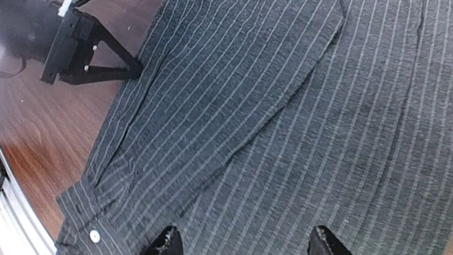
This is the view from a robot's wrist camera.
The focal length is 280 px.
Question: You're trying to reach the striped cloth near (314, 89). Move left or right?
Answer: right

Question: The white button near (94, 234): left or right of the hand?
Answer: left

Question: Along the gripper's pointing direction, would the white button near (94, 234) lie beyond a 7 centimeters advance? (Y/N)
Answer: Y.

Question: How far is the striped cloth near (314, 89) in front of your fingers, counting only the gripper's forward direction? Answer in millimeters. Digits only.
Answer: 145

